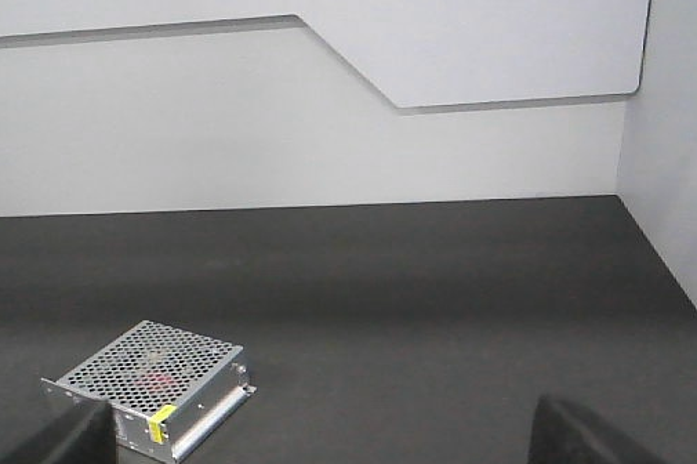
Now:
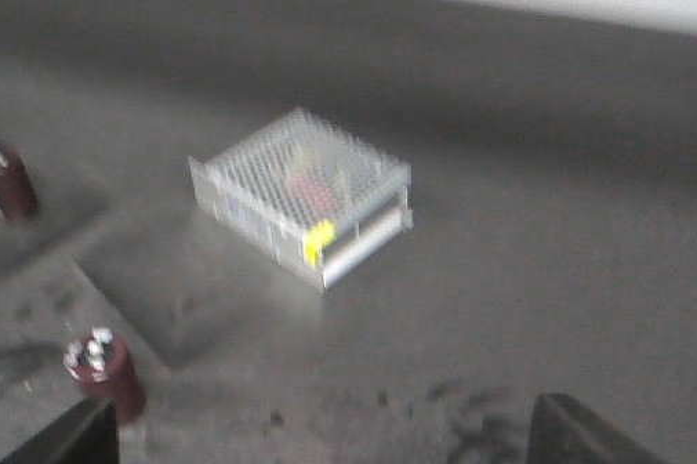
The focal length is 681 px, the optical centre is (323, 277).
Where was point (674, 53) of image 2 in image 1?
[461, 224]
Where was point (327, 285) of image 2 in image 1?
[179, 458]
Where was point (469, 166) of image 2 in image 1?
[303, 338]
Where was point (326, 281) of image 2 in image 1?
[177, 455]
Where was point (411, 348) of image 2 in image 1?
out of view
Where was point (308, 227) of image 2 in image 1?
[152, 411]
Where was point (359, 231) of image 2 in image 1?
[203, 405]
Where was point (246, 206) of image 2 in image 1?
hidden
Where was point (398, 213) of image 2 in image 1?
[240, 385]
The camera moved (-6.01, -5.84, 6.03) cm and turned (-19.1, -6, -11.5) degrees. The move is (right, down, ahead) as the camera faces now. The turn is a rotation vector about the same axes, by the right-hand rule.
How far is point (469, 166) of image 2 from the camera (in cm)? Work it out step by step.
Same point in image 1: (303, 338)
Lens distortion: small
With the camera's turn undone = (303, 338) rotated by (19.1, 6, 11.5) degrees = (386, 111)
Parallax in x = 386 - 469 = -83 px
Pixels from centre = 386 - 323 = 63 px
Depth = (focal length · move right - pixels from centre · move ahead) / parallax = (681 · (-6.01) - 63 · 6.03) / (-83) = (-4092.81 - 379.89) / (-83) = -4472.7 / (-83) = 53.9 cm
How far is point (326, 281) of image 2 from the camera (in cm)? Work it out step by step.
Same point in image 1: (177, 455)
Lens distortion: small
With the camera's turn undone = (177, 455) rotated by (19.1, 6, 11.5) degrees = (244, 200)
Parallax in x = 244 - 326 = -82 px
Pixels from centre = 244 - 323 = -79 px
Depth = (focal length · move right - pixels from centre · move ahead) / parallax = (681 · (-6.01) - (-79) · 6.03) / (-82) = (-4092.81 - (-476.37)) / (-82) = -3616.44 / (-82) = 44.1 cm
